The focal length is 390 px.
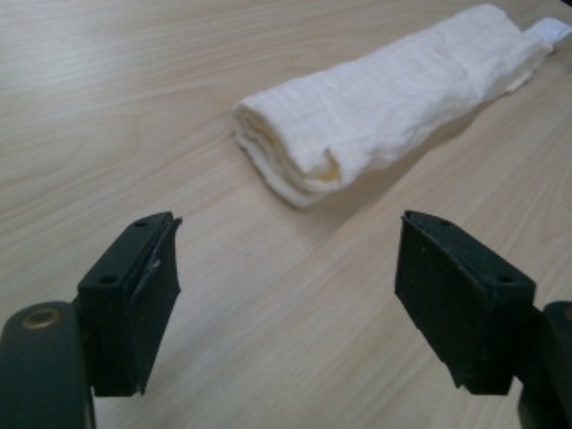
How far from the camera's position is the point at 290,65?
0.255 metres

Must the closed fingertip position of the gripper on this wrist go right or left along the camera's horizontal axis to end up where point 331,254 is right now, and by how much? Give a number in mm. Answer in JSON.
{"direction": "right", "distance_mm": 20}

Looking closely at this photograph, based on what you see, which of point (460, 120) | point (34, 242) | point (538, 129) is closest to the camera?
point (34, 242)

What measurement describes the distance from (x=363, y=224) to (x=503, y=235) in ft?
0.275

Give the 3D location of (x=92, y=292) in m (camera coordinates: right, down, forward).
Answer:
(-0.034, 0.014, 0.065)

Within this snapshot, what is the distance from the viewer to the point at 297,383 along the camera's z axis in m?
0.141

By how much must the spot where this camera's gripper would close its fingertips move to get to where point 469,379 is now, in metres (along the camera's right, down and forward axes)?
(0.034, 0.024, -0.039)

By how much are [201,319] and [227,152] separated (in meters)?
0.088

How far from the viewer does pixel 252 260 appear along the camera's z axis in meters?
0.164

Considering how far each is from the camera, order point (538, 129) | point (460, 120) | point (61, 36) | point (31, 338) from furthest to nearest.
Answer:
1. point (538, 129)
2. point (460, 120)
3. point (61, 36)
4. point (31, 338)

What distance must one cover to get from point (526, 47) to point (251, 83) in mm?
222

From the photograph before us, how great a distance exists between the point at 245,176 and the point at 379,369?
10.3 cm

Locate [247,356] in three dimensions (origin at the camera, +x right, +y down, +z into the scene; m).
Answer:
(-0.014, 0.052, 0.140)

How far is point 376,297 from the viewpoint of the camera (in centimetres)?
17.2

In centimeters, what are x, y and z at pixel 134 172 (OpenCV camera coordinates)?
(-6.9, -1.9, 17.0)

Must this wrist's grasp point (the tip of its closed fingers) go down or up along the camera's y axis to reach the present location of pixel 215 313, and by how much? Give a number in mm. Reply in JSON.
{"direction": "down", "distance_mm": 31}

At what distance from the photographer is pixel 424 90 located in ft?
0.738

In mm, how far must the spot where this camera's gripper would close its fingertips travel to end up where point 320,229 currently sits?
73

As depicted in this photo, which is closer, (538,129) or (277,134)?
(277,134)

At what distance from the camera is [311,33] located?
287 mm

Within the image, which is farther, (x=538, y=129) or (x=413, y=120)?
(x=538, y=129)

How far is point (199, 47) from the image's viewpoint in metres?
0.237

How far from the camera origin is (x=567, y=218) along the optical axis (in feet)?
0.813

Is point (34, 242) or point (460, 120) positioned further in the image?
point (460, 120)

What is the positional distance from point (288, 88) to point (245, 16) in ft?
0.379

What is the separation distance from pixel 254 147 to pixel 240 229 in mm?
46

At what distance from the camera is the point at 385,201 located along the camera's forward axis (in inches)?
8.19
